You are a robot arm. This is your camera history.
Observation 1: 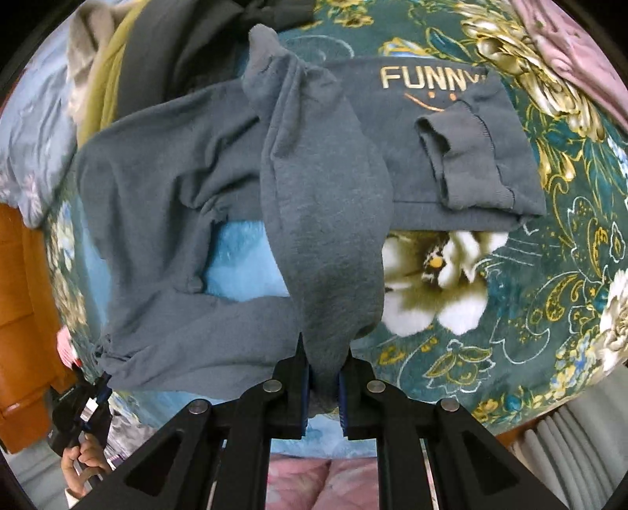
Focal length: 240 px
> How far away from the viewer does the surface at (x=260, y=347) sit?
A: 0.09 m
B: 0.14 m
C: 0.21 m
C: 0.21 m
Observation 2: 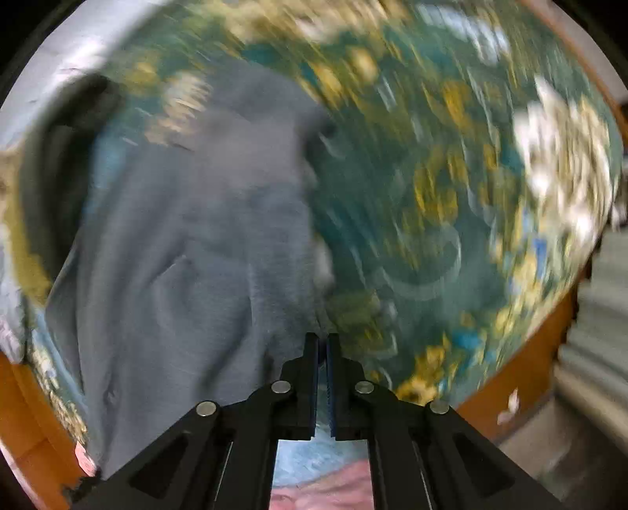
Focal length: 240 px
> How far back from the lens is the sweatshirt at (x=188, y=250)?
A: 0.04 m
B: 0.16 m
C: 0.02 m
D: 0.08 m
B: 0.16 m
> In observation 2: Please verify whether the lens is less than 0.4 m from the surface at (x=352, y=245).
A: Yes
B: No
A: Yes
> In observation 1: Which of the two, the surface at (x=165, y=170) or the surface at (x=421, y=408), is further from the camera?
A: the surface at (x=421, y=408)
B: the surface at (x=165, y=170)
B: the surface at (x=165, y=170)
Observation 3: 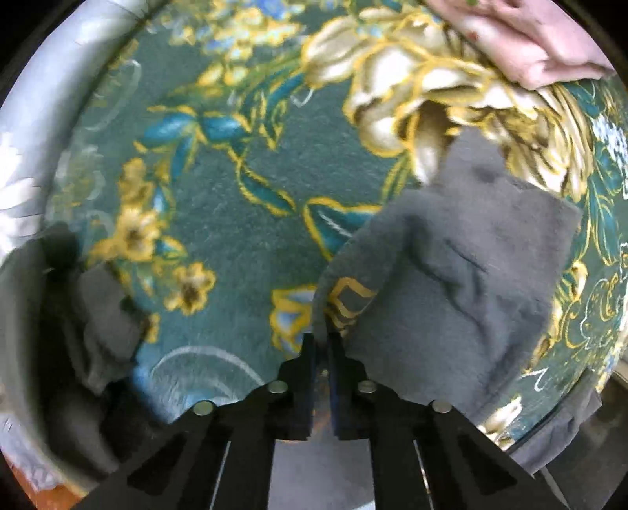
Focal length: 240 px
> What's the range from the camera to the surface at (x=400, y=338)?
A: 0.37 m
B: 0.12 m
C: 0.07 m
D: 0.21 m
B: 0.12 m
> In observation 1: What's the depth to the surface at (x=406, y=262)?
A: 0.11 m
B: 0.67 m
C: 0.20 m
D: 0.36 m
C: 0.20 m
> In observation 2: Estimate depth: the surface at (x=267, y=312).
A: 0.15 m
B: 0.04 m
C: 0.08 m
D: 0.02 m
A: 0.15 m
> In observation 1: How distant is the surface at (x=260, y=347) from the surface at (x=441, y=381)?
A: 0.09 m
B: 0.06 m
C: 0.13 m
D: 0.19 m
D: 0.19 m
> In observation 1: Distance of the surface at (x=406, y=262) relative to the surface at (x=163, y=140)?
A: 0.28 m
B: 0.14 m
A: 0.28 m
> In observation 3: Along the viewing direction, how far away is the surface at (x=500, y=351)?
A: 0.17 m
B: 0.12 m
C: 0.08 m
B: 0.12 m
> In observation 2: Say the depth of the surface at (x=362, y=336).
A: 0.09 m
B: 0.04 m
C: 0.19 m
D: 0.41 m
C: 0.19 m
